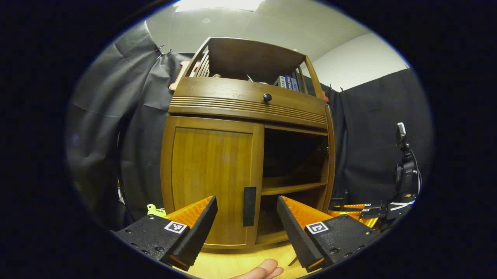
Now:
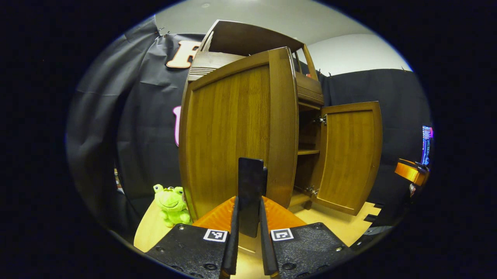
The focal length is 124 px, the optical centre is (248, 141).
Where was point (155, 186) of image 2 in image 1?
[149, 205]
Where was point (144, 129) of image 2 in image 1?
[146, 151]
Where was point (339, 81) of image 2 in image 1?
[352, 96]
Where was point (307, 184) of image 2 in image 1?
hidden
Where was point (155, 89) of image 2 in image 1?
[158, 113]
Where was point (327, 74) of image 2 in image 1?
[338, 89]
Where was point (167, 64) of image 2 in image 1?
[169, 87]
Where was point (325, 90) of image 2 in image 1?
[337, 109]
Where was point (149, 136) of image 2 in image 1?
[151, 158]
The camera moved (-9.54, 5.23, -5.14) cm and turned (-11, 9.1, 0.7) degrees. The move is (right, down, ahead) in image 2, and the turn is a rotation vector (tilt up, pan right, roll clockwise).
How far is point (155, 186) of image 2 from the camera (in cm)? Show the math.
In image 1: (149, 205)
Lens distortion: too large to triangulate
Depth by eye ≈ 34.6 cm
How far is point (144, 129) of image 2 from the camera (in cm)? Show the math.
In image 1: (146, 151)
Lens distortion: too large to triangulate
Depth by eye ≈ 47.6 cm
